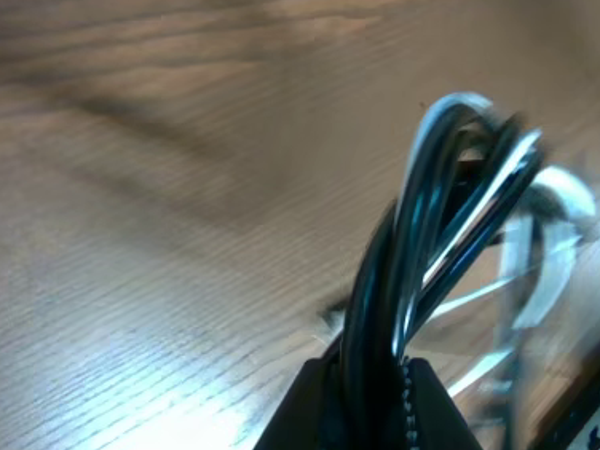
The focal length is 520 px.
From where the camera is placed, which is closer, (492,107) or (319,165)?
(319,165)

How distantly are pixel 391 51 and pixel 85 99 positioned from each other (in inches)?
8.20

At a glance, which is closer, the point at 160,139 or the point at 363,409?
the point at 363,409

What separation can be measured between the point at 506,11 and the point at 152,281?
364mm

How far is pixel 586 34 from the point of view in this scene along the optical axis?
48.2 centimetres

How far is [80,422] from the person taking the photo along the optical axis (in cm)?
28.3

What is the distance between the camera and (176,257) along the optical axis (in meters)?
0.30

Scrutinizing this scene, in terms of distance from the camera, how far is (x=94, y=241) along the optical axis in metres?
0.28

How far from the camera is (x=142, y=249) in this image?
11.64 inches

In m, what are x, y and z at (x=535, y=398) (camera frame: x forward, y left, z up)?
(0.447, -0.212, -0.156)

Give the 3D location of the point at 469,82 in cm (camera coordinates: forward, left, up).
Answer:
(40.8, -14.0, 11.7)

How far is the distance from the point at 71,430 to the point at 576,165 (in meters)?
0.46

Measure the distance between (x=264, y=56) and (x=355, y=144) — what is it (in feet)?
0.28

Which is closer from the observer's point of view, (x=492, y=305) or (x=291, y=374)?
(x=291, y=374)

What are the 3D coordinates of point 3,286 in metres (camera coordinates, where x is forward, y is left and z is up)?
(0.267, 0.139, -0.029)

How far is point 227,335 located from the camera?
31.8 centimetres

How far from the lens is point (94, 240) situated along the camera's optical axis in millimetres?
285

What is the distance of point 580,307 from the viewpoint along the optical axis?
1.567 feet

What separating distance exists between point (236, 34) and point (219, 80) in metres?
0.03

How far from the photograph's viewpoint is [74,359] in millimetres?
281

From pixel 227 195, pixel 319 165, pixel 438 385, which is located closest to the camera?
pixel 438 385

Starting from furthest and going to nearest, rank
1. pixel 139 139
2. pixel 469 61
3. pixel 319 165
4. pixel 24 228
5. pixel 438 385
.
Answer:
1. pixel 469 61
2. pixel 319 165
3. pixel 139 139
4. pixel 24 228
5. pixel 438 385

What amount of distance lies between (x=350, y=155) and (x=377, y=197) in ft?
0.12
